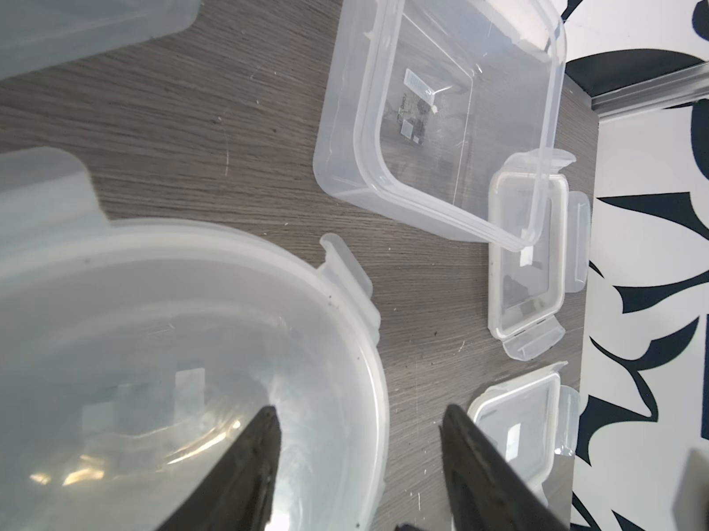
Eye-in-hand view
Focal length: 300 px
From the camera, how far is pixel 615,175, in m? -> 0.502 m
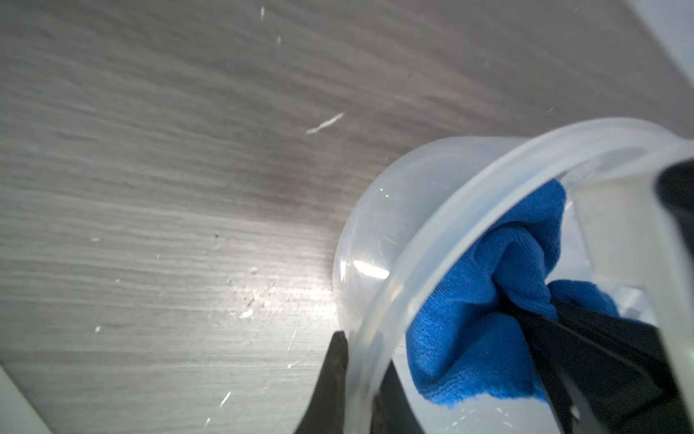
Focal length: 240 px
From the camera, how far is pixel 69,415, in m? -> 0.130 m
